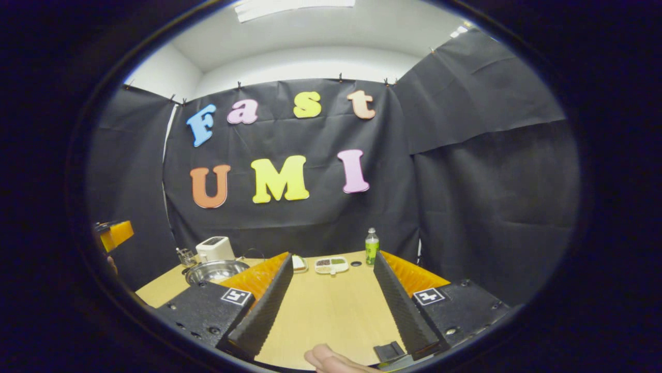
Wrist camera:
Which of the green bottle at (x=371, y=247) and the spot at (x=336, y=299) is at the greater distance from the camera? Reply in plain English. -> Looking at the green bottle at (x=371, y=247) and the spot at (x=336, y=299), the one further back is the green bottle at (x=371, y=247).
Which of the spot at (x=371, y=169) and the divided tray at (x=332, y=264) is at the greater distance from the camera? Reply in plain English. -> Looking at the spot at (x=371, y=169) and the divided tray at (x=332, y=264), the one further back is the spot at (x=371, y=169).
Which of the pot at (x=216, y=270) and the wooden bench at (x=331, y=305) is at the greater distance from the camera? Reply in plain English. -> Looking at the pot at (x=216, y=270) and the wooden bench at (x=331, y=305), the one further back is the pot.
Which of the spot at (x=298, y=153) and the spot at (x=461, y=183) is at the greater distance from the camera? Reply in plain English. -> Looking at the spot at (x=298, y=153) and the spot at (x=461, y=183), the one further back is the spot at (x=298, y=153).
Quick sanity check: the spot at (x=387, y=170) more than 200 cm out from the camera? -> Nope.
